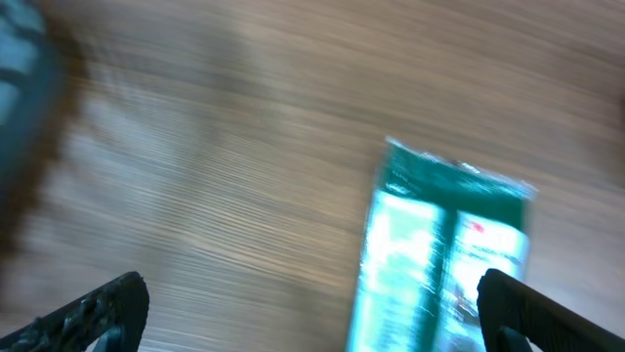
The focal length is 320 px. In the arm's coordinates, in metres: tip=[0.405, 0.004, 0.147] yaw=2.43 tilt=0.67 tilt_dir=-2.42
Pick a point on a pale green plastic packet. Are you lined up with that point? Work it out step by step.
Pale green plastic packet: at (445, 223)
Going straight down, the gripper lands at: (289, 260)
Offset right in the picture: about 0.124 m
Offset up in the picture: about 0.029 m
Picture right, in the arm's axes = (cos(yaw), sin(yaw)) = (cos(2.43), sin(2.43)) = (-0.757, 0.653)
Picture up, in the arm's axes = (-sin(yaw), cos(yaw)) = (-0.653, -0.757)
Move = offset right * picture right + offset up * picture up = 0.124 * (-0.757, 0.653) + 0.029 * (-0.653, -0.757) = (-0.113, 0.059) m
Target = tip + move = (0.405, 0.004) + (-0.113, 0.059) = (0.292, 0.063) m
Distance to move = sqrt((-0.113)^2 + 0.059^2) = 0.127 m
Lined up (within 0.02 m)? 0.127 >= 0.02, so no
